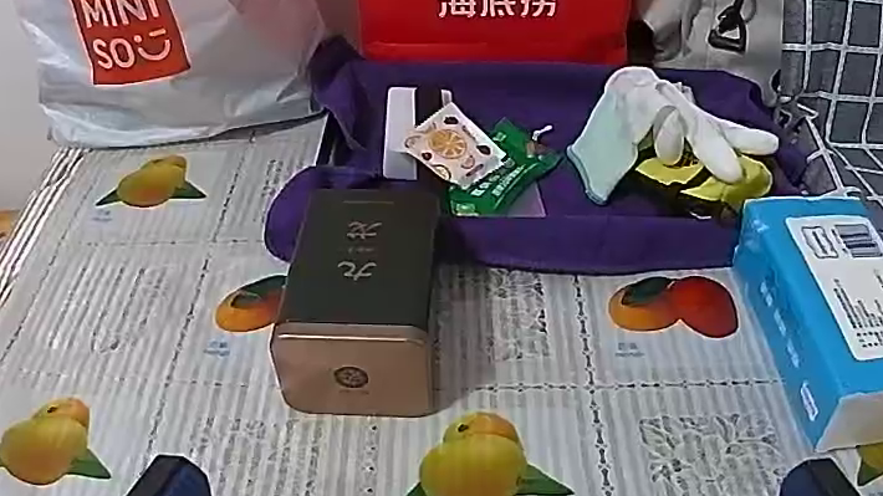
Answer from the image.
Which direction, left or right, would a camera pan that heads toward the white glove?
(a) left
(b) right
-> b
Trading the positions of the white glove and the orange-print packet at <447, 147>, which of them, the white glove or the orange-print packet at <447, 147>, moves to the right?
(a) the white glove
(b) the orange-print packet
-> b
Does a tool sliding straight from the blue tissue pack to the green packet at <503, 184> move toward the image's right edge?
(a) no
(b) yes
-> a
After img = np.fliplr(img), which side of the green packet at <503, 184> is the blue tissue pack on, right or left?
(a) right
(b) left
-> b
